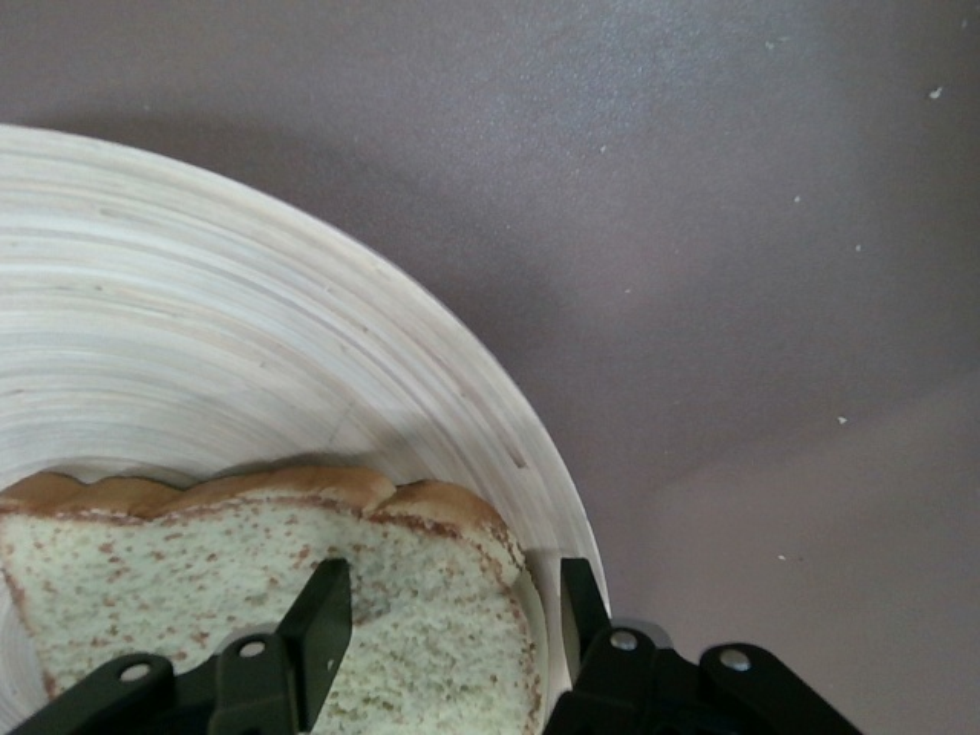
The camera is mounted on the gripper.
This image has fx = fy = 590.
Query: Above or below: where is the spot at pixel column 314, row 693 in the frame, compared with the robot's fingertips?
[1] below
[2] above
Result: [1]
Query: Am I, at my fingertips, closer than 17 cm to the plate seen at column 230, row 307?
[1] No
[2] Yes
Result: [2]
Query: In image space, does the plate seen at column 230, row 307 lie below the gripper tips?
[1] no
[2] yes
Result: [1]
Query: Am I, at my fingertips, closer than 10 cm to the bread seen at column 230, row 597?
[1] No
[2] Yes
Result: [2]
